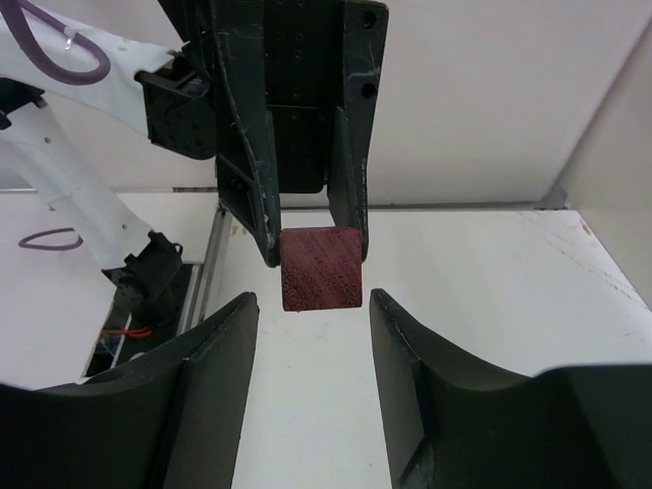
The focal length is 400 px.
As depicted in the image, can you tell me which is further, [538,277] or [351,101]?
[538,277]

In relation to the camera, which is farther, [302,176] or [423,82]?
[423,82]

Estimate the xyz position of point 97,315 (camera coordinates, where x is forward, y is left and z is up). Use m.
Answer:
(0.609, 0.352, -0.103)

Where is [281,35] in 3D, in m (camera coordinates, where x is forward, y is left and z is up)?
(0.194, 0.023, 0.103)

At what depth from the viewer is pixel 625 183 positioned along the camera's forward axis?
0.693 m

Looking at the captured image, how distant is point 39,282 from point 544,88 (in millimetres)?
935

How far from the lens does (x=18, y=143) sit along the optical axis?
395 millimetres

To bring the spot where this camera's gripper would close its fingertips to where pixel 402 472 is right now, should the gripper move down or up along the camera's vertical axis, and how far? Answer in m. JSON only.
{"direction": "down", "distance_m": 0.030}

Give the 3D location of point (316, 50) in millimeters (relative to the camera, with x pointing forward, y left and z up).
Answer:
(200, 6, 99)

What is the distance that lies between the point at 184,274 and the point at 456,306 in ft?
1.467

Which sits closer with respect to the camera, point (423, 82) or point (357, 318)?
point (357, 318)

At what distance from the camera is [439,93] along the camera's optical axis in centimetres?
72.0

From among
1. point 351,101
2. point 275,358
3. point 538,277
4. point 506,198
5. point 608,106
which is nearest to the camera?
point 351,101

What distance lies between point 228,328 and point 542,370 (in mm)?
585

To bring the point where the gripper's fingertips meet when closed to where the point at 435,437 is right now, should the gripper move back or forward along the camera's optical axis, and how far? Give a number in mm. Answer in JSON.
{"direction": "back", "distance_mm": 87}

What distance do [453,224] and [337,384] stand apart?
0.401 m

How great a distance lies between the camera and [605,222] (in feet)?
2.418

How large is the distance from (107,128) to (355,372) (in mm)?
615

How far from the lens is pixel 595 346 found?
23.33 inches

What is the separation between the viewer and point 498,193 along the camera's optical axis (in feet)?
2.965

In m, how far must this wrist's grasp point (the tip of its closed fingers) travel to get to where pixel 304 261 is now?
0.015

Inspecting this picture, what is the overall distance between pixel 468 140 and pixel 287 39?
680 mm

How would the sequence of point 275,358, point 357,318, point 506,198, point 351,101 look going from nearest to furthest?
point 351,101, point 275,358, point 357,318, point 506,198

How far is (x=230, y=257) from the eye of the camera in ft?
2.304

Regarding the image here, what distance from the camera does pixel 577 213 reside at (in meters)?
0.810

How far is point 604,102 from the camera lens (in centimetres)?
74.3

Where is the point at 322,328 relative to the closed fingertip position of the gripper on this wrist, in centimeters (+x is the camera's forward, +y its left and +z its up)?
(45.4, 0.3, -10.2)
